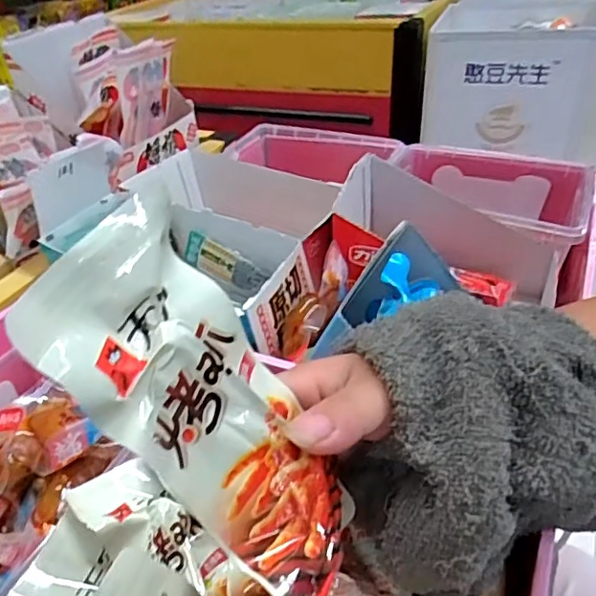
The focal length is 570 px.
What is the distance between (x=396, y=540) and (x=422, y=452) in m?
0.039

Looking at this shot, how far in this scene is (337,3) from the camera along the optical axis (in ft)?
5.808

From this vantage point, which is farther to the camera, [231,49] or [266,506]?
[231,49]

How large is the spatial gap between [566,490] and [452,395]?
5.2cm

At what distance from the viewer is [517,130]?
1.250 metres

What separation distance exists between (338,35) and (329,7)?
52.2cm

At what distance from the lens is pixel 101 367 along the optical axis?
156 millimetres

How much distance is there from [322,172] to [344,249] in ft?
1.095

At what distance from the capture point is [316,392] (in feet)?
0.763

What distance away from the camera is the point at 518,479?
209mm

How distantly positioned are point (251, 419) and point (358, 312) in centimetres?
31.5

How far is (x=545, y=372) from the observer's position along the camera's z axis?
0.214 meters

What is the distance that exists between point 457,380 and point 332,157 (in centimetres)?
59.3

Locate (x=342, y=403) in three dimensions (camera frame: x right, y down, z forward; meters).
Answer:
(0.016, 0.039, 0.211)

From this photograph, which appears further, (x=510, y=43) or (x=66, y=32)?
(x=510, y=43)

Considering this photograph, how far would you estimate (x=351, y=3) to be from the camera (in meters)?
1.815

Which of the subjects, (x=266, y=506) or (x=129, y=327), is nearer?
(x=129, y=327)

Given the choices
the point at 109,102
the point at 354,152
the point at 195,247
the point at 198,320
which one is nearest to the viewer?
the point at 198,320

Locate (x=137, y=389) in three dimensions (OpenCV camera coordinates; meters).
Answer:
(-0.048, 0.027, 0.165)

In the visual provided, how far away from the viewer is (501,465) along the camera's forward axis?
0.660ft

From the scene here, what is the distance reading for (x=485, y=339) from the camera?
221 millimetres

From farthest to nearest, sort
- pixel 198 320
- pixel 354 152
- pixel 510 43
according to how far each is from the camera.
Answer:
pixel 510 43
pixel 354 152
pixel 198 320

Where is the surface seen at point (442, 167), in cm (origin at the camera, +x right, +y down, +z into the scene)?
(16.9, -15.3, 70.0)
